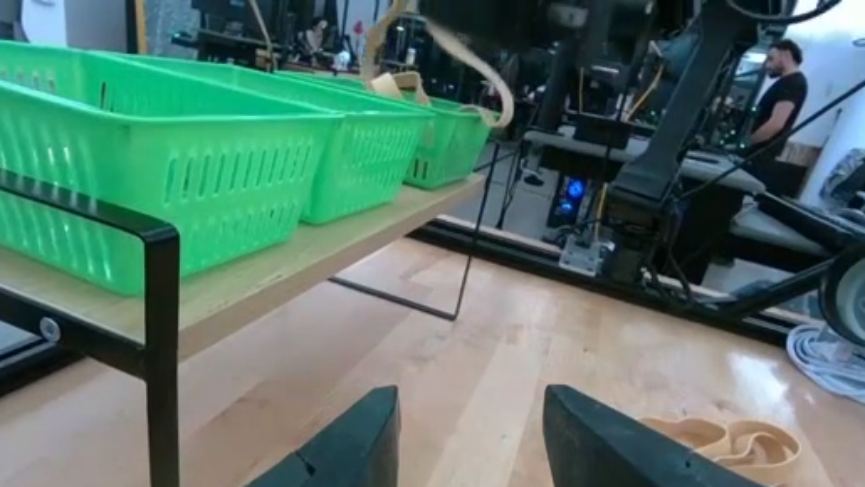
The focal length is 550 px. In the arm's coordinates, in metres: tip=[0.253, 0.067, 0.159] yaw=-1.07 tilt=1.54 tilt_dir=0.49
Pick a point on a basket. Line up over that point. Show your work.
Basket: pixel (182, 148)
Spot straight below the gripper: below the image
Error right in the image ≈ -0.085 m
Error up in the image ≈ 0.064 m
Image right, in the arm's axes = (cos(yaw), sin(yaw)) = (cos(-1.07), sin(-1.07)) = (0.480, -0.877)
Image up, in the arm's axes = (-sin(yaw), cos(yaw)) = (0.877, 0.480)
Move = error right · image right + error up · image up = -0.085 · (0.480, -0.877) + 0.064 · (0.877, 0.480) = (0.015, 0.105) m
New position = tip + move = (0.253, 0.067) + (0.015, 0.105) = (0.268, 0.172) m
Distance to move = √(0.015² + 0.105²) = 0.106 m
Already lined up (within 0.02 m)? 0.106 ≥ 0.02, so no
